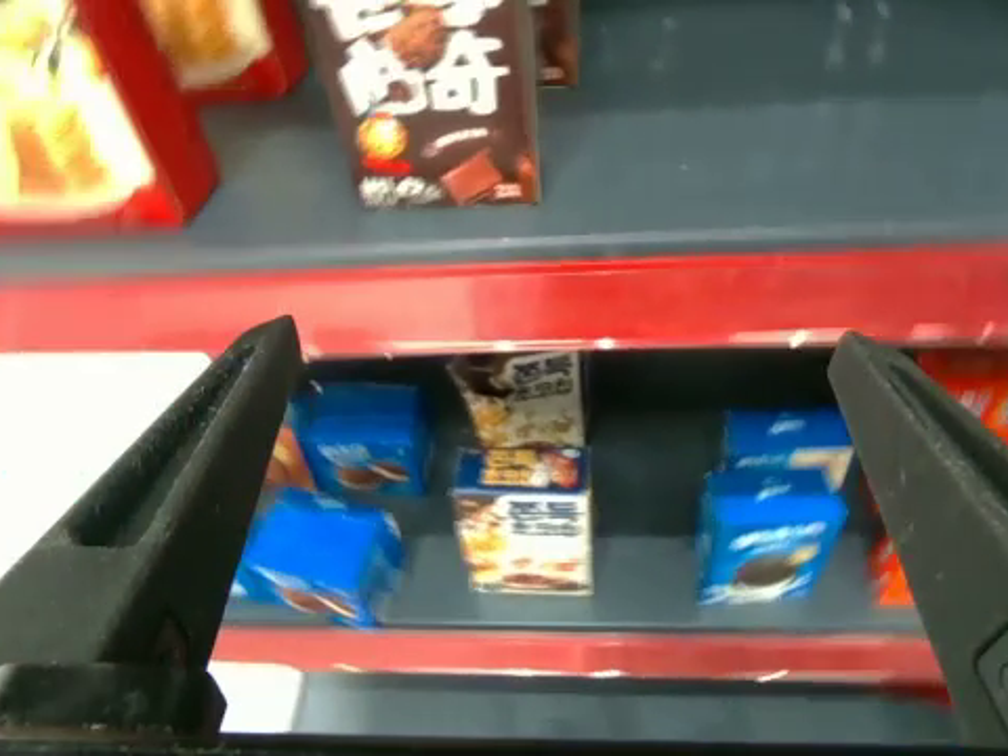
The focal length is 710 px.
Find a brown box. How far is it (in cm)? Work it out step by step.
Location: (429, 72)
Edges: (330, 104), (534, 99)
Size in the image = sqrt((534 - 330)^2 + (104 - 99)^2) = 204 px
Real size ≈ 8.8 cm
Depth = focal length * real size / size in the image = 710 * 8.8 / 204 = 30.6 cm
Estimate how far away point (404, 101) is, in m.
0.301
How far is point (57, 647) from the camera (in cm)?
6.8
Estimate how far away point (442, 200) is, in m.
0.335
